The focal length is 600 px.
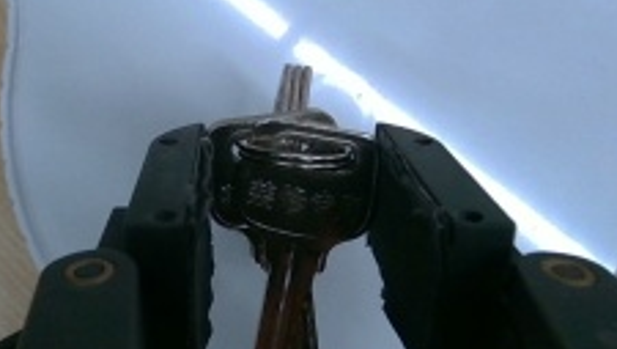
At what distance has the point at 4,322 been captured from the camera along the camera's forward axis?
0.161 metres

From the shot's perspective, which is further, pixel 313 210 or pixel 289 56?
pixel 289 56

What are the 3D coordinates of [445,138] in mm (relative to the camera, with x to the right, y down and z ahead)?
(35, -10, 161)

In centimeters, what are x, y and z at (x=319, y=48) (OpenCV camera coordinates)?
(0.3, -3.4, 15.9)

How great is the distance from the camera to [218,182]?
108 mm

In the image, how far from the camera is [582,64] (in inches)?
6.37

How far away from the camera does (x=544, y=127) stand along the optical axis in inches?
6.34

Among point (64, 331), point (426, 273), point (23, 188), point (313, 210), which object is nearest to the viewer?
point (64, 331)

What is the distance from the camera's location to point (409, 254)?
0.088m

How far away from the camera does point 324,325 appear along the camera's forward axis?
0.509 ft

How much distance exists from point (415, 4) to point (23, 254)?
0.127 m

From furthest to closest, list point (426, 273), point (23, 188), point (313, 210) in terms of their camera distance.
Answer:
point (23, 188), point (313, 210), point (426, 273)

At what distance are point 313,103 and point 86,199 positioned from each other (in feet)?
0.212

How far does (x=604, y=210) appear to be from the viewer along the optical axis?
0.161m

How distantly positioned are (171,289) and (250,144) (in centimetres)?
3.5

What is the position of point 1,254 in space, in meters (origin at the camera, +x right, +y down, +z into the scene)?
(-0.086, 0.022, 0.159)

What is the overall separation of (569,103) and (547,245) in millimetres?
37

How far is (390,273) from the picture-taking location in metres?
0.096

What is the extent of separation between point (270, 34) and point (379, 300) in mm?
75

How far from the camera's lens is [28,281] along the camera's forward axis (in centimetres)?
16.1

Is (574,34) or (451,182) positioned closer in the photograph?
(451,182)

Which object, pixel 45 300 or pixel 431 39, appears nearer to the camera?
pixel 45 300

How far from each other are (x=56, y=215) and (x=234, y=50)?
0.063 metres
